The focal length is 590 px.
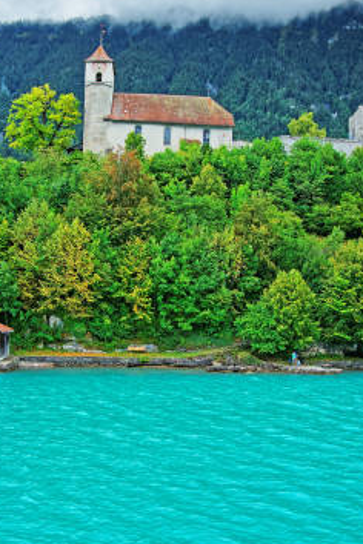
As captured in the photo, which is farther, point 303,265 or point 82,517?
point 303,265

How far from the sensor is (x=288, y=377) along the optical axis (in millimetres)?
41829

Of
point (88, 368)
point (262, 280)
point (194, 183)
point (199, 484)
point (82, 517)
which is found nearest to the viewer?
point (82, 517)

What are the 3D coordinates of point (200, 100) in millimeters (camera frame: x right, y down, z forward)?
(2291, -20932, 72038)

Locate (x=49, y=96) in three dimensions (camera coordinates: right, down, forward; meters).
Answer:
(-14.69, -19.68, 64.83)

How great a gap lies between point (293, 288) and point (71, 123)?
34511 mm

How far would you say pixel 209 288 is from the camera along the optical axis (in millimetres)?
47685

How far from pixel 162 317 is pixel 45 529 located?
32928 millimetres

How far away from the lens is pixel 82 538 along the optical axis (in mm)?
14437

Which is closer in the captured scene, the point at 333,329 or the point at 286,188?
the point at 333,329

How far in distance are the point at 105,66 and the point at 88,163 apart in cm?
1495

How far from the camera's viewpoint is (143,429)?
977 inches

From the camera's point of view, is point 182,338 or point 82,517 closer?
point 82,517

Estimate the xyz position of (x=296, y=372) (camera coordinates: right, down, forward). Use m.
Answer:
(8.39, 7.41, 43.86)

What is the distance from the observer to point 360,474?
19997mm

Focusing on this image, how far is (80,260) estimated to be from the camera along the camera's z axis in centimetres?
4555

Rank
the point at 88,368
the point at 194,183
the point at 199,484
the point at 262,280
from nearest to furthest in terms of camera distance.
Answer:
the point at 199,484 → the point at 88,368 → the point at 262,280 → the point at 194,183

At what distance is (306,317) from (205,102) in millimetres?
36633

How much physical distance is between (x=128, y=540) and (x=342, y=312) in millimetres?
35154

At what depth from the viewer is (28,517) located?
15.5 m

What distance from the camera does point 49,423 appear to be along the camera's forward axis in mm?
25330

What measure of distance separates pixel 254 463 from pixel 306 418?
8.12 metres

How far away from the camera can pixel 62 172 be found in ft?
191
